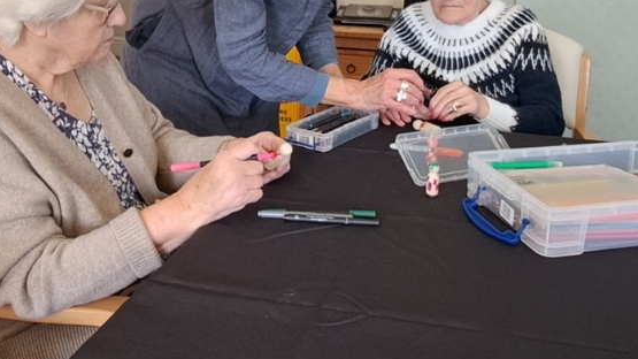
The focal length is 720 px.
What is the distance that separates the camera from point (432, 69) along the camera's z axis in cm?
194

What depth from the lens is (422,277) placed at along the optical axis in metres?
0.98

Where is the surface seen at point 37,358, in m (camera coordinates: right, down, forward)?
(-0.46, 0.29, 1.20)

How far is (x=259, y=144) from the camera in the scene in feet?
4.38

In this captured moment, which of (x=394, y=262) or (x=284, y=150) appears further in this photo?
(x=284, y=150)

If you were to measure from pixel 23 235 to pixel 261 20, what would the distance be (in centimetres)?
76

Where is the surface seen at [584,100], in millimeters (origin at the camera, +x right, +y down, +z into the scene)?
(751, -227, 2064)

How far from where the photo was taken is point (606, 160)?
1387 mm

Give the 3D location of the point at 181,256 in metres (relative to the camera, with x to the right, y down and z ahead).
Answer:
(-0.19, 0.11, 1.03)

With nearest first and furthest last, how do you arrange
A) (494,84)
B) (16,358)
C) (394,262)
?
1. (394,262)
2. (16,358)
3. (494,84)

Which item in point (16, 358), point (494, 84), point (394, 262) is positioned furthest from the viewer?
point (494, 84)

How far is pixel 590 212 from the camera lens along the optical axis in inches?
40.8

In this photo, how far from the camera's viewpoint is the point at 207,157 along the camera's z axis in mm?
1494

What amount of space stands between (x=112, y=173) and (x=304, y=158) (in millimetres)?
376

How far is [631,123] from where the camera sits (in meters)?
3.00

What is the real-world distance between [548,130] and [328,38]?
25.3 inches

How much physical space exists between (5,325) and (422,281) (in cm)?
69

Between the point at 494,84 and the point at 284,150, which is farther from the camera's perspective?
the point at 494,84

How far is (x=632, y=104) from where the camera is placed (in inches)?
117

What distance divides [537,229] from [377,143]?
546 mm

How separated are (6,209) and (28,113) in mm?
165

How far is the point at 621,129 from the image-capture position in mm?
3023

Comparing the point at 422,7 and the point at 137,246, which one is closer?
the point at 137,246
